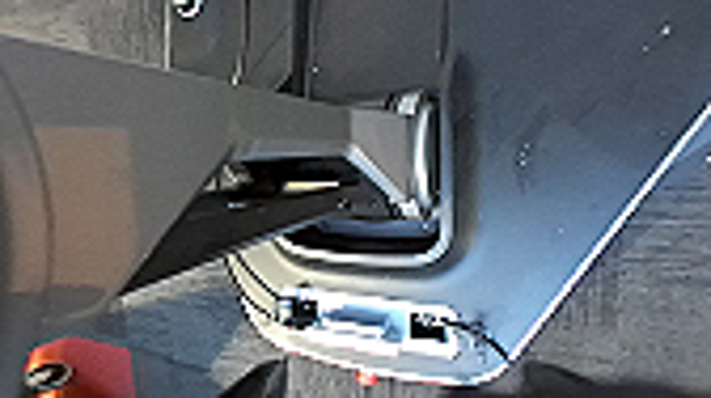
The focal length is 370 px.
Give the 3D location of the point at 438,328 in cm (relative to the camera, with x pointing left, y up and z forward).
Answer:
(-10.3, -13.9, 40.9)

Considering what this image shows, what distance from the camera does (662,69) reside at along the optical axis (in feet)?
1.101

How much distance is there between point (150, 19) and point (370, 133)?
88.6cm

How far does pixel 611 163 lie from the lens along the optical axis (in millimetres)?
354

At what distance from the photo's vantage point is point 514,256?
390mm

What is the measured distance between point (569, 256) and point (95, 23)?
3.905ft

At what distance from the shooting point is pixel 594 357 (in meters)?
0.651

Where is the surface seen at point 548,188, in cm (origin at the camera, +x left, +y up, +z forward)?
(-20.7, 1.4, 37.7)

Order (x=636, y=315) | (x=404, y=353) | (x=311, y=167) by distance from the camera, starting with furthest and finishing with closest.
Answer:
(x=636, y=315) > (x=404, y=353) > (x=311, y=167)

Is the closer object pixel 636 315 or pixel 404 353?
pixel 404 353

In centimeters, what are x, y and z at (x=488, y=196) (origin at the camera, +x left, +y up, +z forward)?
(-15.5, 0.6, 39.8)

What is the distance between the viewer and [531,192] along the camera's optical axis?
383 millimetres

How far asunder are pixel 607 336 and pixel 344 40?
2.158 ft

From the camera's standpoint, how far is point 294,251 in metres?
0.450

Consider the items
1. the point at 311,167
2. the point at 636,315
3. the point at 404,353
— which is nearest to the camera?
the point at 311,167

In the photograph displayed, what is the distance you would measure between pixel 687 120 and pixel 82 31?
1.271 meters

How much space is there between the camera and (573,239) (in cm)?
36.9

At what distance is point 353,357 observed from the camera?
1.419 ft

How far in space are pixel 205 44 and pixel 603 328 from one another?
802 mm

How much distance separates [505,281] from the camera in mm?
393

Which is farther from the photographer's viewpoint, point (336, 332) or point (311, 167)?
point (336, 332)

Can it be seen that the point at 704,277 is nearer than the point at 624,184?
No

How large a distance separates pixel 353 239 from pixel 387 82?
0.206m
